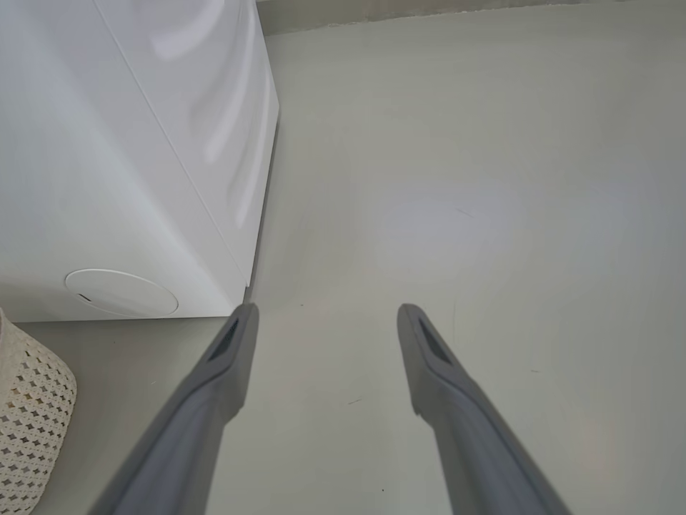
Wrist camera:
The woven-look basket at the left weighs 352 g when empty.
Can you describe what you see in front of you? A white appliance that looks like a washing machine stands on a smooth grey floor, with part of a perforated cream basket at the left and two grey gripper fingers in the foreground.
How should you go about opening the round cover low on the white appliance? Pry gently at the small slot
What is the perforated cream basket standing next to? The white appliance
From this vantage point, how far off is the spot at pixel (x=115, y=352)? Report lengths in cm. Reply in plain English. Depth: 38.8 centimeters.
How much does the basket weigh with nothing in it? The empty basket weighs 352 g.
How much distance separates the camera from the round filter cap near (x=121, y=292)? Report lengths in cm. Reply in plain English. Approximately 33.2 centimeters.
